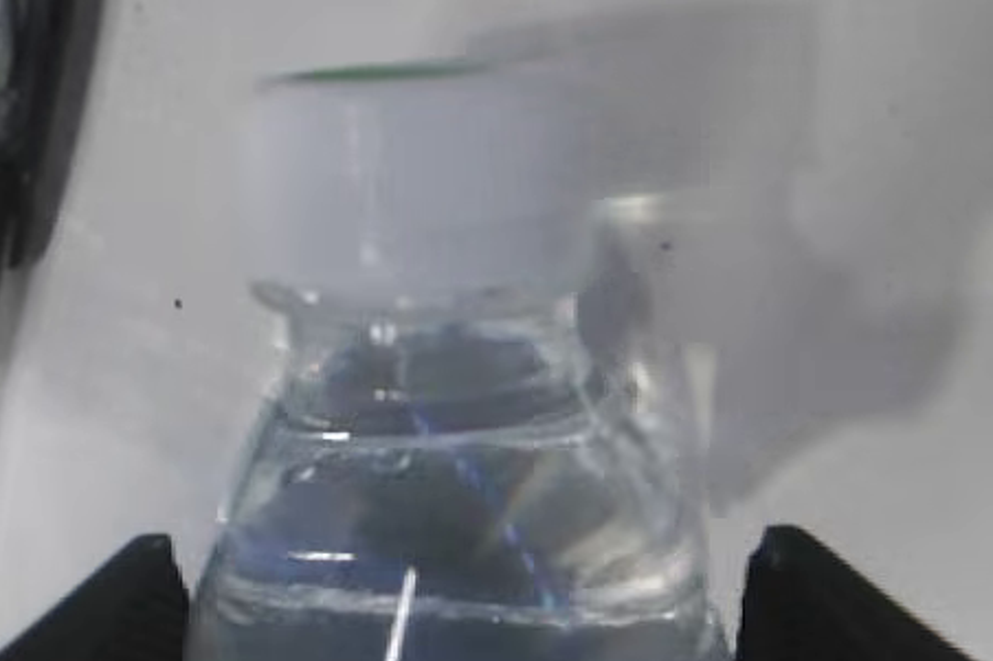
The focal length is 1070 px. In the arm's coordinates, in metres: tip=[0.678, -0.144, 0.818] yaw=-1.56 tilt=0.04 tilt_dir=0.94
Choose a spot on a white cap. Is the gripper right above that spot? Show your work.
White cap: at (431, 181)
Going straight down, the gripper lands at: (457, 537)
Offset right in the picture ≈ -0.004 m
Offset up in the picture ≈ 0.037 m
Picture right, in the arm's axes = (cos(yaw), sin(yaw)) = (cos(-1.56), sin(-1.56)) = (0.011, -1.000)
Picture up, in the arm's axes = (-sin(yaw), cos(yaw)) = (1.000, 0.011)
Move = offset right * picture right + offset up * picture up = -0.004 * (0.011, -1.000) + 0.037 * (1.000, 0.011) = (0.037, 0.004) m
Goal = tip + move = (0.678, -0.144) + (0.037, 0.004) = (0.715, -0.140) m
Distance to move = sqrt(0.037^2 + 0.004^2) = 0.037 m
Lined up (within 0.02 m)? 0.037 >= 0.02, so no
